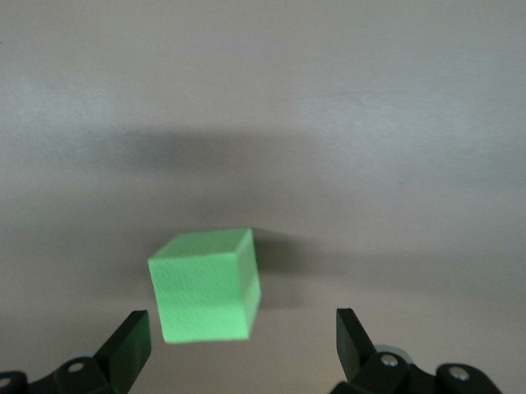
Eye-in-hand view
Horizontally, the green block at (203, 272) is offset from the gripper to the left.
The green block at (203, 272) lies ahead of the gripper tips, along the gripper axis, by 1.6 in.
